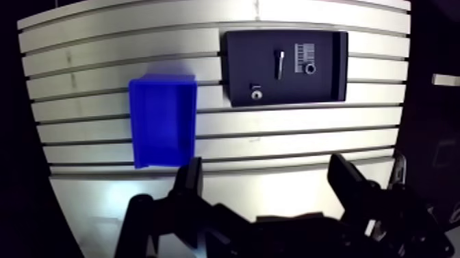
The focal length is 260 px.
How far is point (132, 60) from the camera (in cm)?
43.2
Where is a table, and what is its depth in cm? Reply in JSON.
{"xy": [308, 137], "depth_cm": 49.2}
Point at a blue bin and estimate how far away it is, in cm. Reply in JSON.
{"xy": [162, 120], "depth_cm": 46.7}
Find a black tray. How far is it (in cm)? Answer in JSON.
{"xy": [237, 68], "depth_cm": 43.1}
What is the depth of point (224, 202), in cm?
53.2
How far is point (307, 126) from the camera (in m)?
0.482
